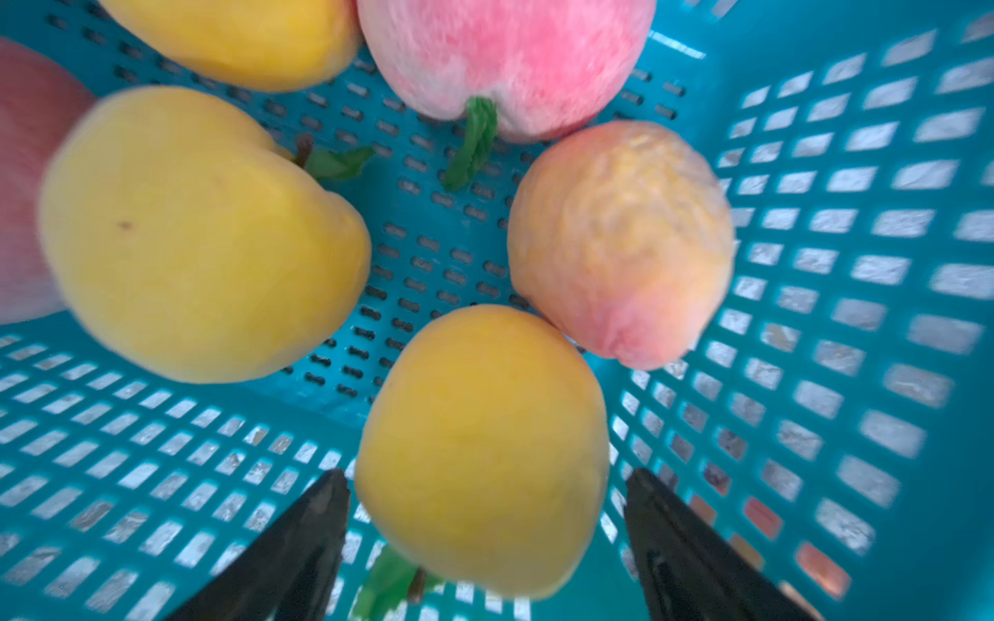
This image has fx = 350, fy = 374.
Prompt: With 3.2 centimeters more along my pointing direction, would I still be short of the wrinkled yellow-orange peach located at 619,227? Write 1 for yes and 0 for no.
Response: 0

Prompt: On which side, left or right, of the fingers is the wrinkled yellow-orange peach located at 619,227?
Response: right

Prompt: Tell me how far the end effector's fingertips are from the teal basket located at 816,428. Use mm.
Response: 81

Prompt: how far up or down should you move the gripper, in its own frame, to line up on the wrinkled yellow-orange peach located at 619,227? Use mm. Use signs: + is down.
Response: -63

